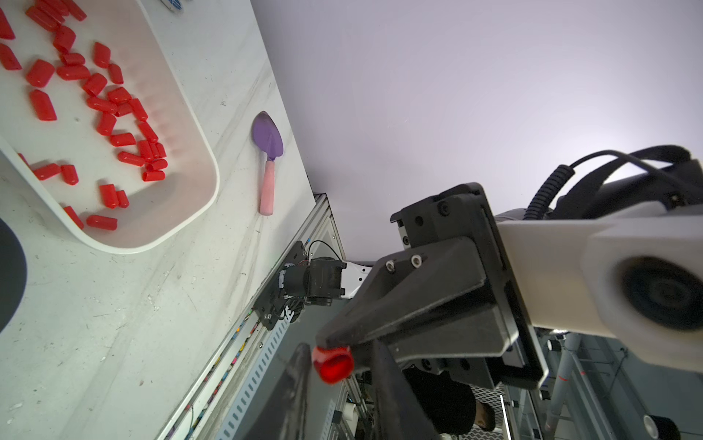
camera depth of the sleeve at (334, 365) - 9 cm
